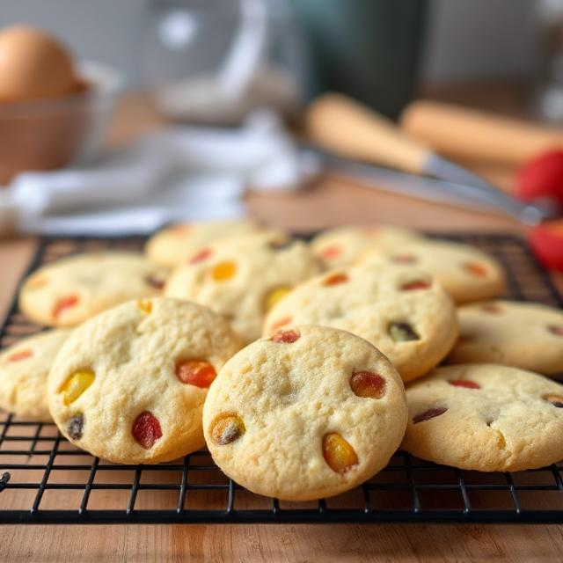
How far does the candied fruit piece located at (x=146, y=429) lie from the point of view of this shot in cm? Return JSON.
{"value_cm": 42.7}
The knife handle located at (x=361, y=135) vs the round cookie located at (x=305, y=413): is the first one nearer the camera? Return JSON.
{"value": false}
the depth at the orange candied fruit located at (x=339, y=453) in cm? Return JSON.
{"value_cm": 40.3}
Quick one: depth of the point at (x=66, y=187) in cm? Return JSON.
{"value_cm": 70.3}
